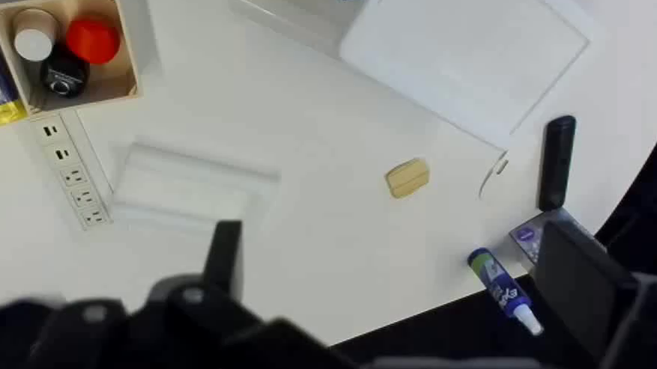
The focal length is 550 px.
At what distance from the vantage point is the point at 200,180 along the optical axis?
81.5 centimetres

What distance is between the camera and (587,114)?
3.243 ft

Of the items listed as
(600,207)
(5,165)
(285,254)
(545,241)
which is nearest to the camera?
(545,241)

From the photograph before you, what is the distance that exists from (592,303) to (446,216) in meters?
0.93

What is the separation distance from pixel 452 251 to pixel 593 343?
1009mm

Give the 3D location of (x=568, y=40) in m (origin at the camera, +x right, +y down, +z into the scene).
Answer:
(0.321, -0.194, 0.767)

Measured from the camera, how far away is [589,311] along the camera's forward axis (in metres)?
0.14

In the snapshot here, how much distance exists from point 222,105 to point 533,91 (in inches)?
17.22

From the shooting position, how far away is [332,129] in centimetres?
84.0

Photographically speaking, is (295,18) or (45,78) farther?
(295,18)

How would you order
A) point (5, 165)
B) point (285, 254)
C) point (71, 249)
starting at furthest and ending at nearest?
point (285, 254) → point (71, 249) → point (5, 165)

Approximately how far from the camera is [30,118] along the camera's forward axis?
62.0 cm

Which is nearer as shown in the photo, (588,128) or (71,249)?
(71,249)

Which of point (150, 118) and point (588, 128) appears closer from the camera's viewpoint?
point (150, 118)

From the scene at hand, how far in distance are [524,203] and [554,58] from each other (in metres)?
0.40

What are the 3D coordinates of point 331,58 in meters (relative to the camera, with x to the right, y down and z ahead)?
(0.003, -0.176, 0.762)

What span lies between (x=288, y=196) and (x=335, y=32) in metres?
0.28

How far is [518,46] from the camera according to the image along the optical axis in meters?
0.74

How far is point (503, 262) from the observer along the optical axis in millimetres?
1208

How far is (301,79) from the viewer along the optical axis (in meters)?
0.77

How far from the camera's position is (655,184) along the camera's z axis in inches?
98.17

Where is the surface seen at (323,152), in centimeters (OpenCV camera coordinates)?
(-0.9, -5.1, 86.0)
